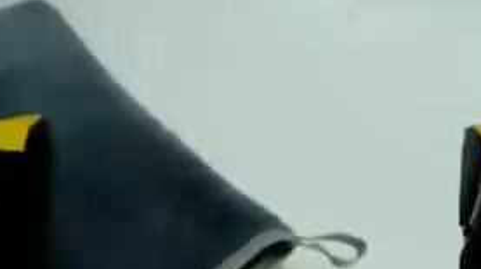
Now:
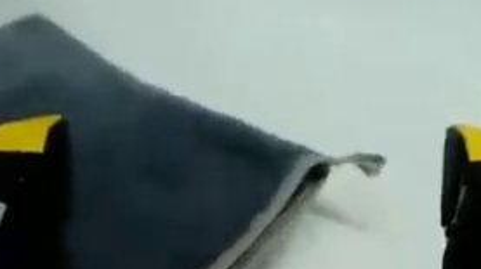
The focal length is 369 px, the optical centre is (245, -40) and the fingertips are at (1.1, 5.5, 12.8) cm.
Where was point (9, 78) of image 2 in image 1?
out of view
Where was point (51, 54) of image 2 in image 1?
[43, 45]
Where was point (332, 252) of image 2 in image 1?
out of view
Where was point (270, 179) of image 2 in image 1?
[230, 239]
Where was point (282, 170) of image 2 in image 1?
[243, 235]
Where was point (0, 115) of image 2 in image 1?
out of view
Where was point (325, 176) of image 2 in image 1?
[288, 253]
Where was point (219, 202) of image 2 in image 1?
[186, 241]
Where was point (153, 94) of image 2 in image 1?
[136, 109]
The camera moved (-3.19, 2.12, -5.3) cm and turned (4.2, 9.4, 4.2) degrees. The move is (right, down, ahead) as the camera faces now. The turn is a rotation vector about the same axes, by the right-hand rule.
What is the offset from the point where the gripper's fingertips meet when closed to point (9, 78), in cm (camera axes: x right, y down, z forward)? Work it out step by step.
In image 1: out of view, so can't triangulate
Estimated depth ≈ 24.1 cm
Right of the camera ≈ -19.0 cm
Down from the camera ≈ 9.5 cm
Offset = (right, down, depth) - fingertips = (-19.0, 9.5, 24.1) - (1.1, 5.5, 12.8) = (-20.1, 4.0, 11.3) cm
Between the fingers? no
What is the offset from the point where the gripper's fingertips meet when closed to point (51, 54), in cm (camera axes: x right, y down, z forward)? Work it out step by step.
In image 1: (43, 45)
Lens distortion: large, but it has little effect on this depth
With the camera's turn undone = (43, 45) rotated by (-4.2, -9.4, -4.2) degrees = (-41, 105)
Shift in x = -41 - 51 = -92 px
Pixels from centre = -41 - 245 = -286 px
Depth = (focal length * move right - pixels from centre * move ahead) / shift = (369 * (-3.19) - (-286) * (-5.3)) / (-92) = (-1177.11 - 1515.8) / (-92) = -2692.91 / (-92) = 29.3 cm
Right of the camera ≈ -17.6 cm
Down from the camera ≈ 8.5 cm
Offset = (right, down, depth) - fingertips = (-17.6, 8.5, 29.3) - (1.1, 5.5, 12.8) = (-18.7, 3.0, 16.5) cm
Between the fingers? no
